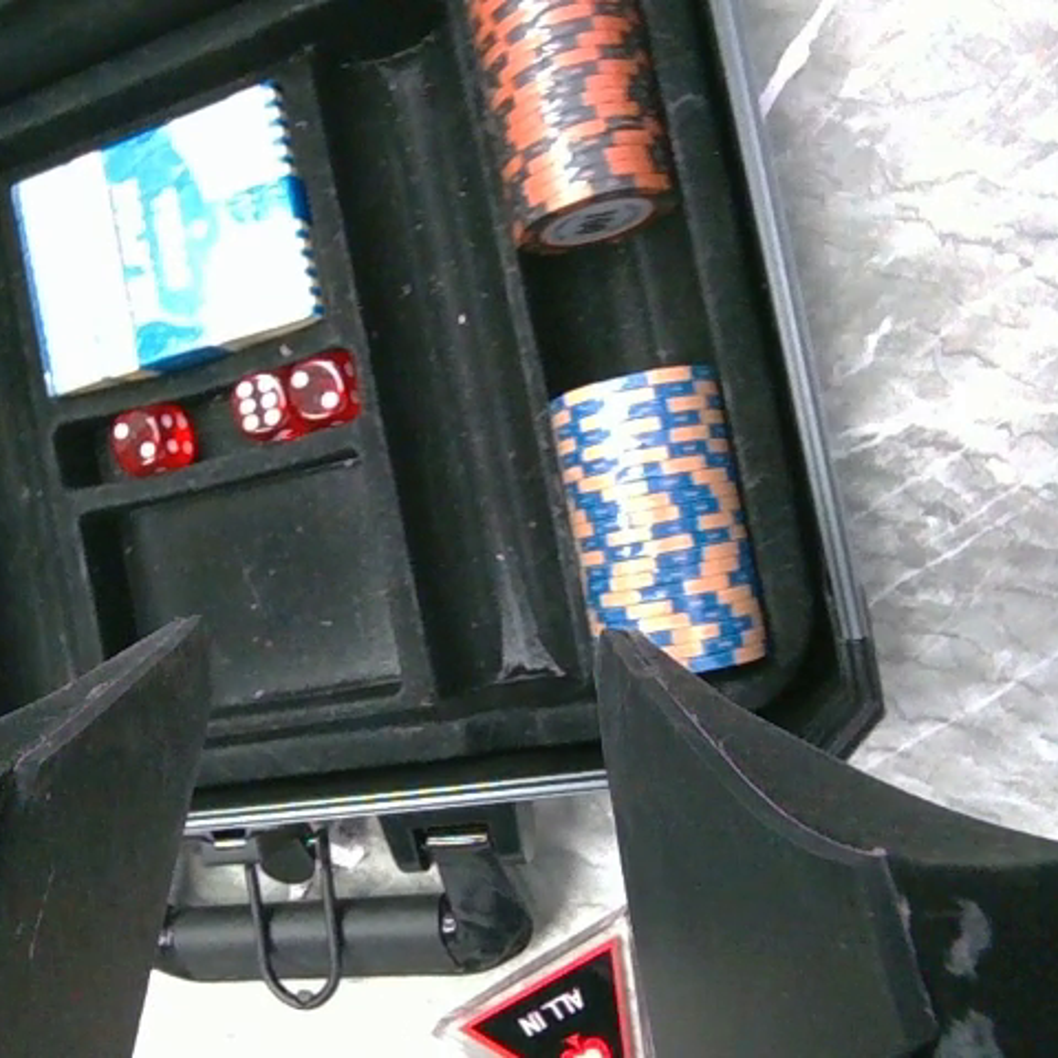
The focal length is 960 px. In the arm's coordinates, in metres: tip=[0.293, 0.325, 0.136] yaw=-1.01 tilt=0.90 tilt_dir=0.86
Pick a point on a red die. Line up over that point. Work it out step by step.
Red die: at (155, 446)
Where the gripper would land: (556, 589)
Error right in the image ≈ -0.121 m
Error up in the image ≈ 0.038 m
Image right, in the arm's axes = (cos(yaw), sin(yaw)) = (cos(-1.01), sin(-1.01)) = (0.532, -0.847)
Image up, in the arm's axes = (-sin(yaw), cos(yaw)) = (0.847, 0.532)
Move = error right × image right + error up × image up = -0.121 × (0.532, -0.847) + 0.038 × (0.847, 0.532) = (-0.032, 0.123) m
Target = tip + move = (0.293, 0.325) + (-0.032, 0.123) = (0.261, 0.448) m
Distance to move = √((-0.032)² + 0.123²) = 0.127 m
Lined up already (within 0.02 m)? 0.127 ≥ 0.02, so no
